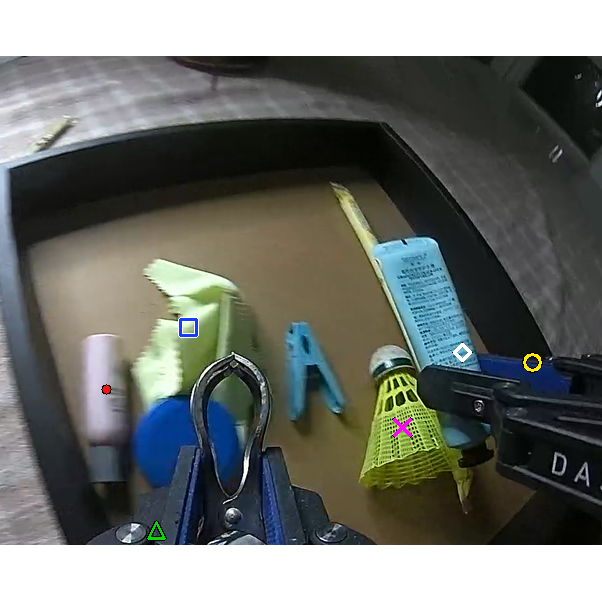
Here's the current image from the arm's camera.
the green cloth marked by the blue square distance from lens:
7 inches.
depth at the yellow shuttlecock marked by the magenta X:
7 inches.
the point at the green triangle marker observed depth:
3 inches.
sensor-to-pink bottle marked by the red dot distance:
6 inches.
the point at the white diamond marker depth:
6 inches.
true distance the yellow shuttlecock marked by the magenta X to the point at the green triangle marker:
5 inches.
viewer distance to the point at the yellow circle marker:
6 inches.
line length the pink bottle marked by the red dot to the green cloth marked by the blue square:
2 inches.
